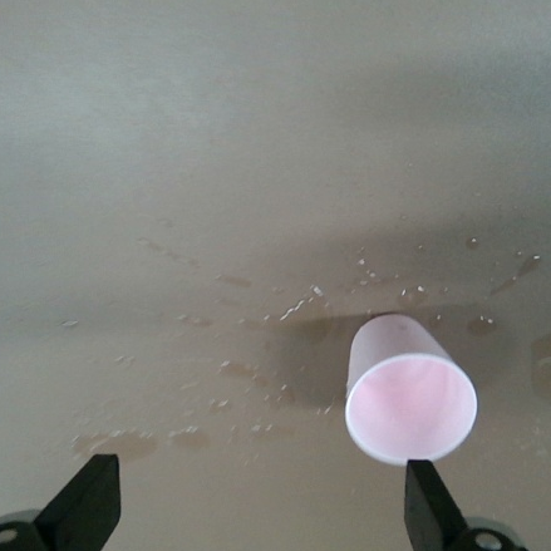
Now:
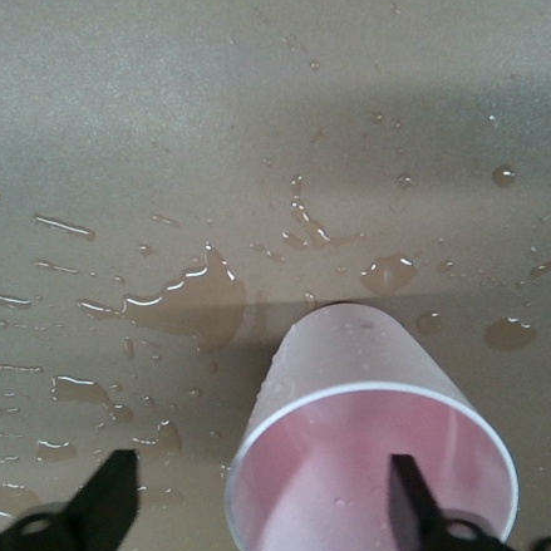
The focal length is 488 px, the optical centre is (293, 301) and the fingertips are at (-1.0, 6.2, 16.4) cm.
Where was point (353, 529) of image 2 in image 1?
[401, 430]
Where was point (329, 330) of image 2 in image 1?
[382, 330]
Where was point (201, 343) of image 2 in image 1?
[307, 340]
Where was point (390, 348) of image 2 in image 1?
[416, 340]
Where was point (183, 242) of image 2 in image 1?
[297, 285]
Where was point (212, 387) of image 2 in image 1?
[313, 364]
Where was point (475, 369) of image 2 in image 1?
[463, 347]
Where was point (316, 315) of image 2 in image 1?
[373, 321]
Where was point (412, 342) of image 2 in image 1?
[427, 334]
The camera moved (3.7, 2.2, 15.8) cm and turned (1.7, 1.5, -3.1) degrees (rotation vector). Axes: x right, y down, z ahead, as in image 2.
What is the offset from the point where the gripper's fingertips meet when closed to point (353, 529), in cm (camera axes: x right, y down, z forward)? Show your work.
In image 1: (401, 430)
Lens distortion: small
With the camera's turn undone = (401, 430) rotated by (-1.7, -1.5, 3.1) degrees = (381, 450)
Disparity in y = 450 - 529 = -79 px
Pixels from centre = 450 - 301 = 149 px
Depth = (focal length · move down - pixels from centre · move ahead) / disparity = (488 · 2.2 - 149 · 15.8) / (-79) = (1073.6 - 2354.2) / (-79) = -1280.6 / (-79) = 16.2 cm
Right of the camera = (x - centre x) · depth / focal length = (353 - 293) · 16.2 / 488 = 2.0 cm
Down from the camera = (y - centre y) · depth / focal length = (529 - 301) · 16.2 / 488 = 7.6 cm
From the fingertips = (right, down, depth) - fingertips = (2.0, 7.6, 16.2) - (-1.0, 6.2, 16.4) = (3.0, 1.4, -0.2) cm
Is that point where the fingertips would close? maybe
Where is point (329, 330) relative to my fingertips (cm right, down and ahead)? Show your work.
In image 1: (382, 330)
Lens distortion: small
With the camera's turn undone = (382, 330) rotated by (-1.7, -1.5, 3.1) degrees = (367, 349)
Disparity in x = 367 - 329 = 38 px
Pixels from centre = 367 - 293 = 74 px
Depth = (focal length · move right - pixels from centre · move ahead) / disparity = (488 · 3.7 - 74 · 15.8) / 38 = (1805.6 - 1169.2) / 38 = 636.4 / 38 = 16.7 cm
Right of the camera = (x - centre x) · depth / focal length = (329 - 293) · 16.7 / 488 = 1.2 cm
Down from the camera = (y - centre y) · depth / focal length = (330 - 301) · 16.7 / 488 = 1.0 cm
From the fingertips = (right, down, depth) - fingertips = (1.2, 1.0, 16.7) - (-1.0, 6.2, 16.4) = (2.2, -5.2, 0.3) cm
Is that point where the fingertips would close? no
